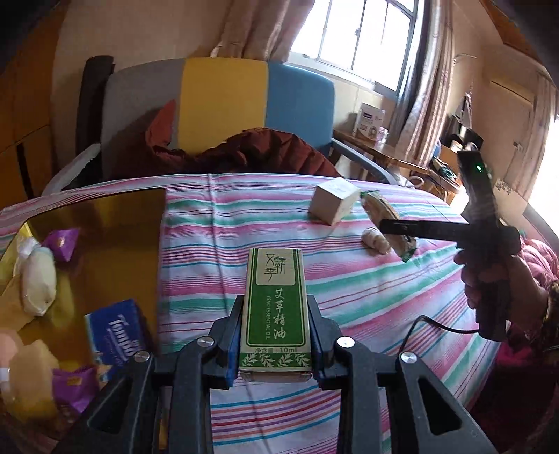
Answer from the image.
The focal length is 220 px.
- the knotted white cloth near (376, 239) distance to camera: 30.6 centimeters
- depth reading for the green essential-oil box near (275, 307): 9.5 centimeters
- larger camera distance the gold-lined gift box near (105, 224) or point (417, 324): the gold-lined gift box near (105, 224)
